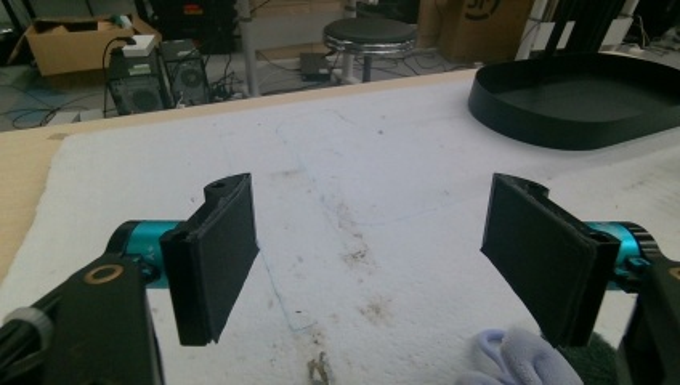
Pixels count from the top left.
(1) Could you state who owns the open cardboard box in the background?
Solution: The owner of the cardboard box cannot be determined from the photograph.
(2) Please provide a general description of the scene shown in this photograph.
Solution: Two black gripper jaws with teal fittings extend over a table covered by a white, stained surface. A black container stands toward the far right of the table, and a pale lavender object lies near the bottom edge beside something dark green. In the background, a stool, cardboard boxes and electronic equipment with cables can be seen on and around the floor.
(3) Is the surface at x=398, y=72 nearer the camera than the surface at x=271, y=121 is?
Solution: No
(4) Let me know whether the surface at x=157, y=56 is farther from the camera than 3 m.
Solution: No
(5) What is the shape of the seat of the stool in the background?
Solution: The seat of the stool is round.
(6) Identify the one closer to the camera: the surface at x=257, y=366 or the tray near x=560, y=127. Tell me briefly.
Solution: Closer: the surface at x=257, y=366
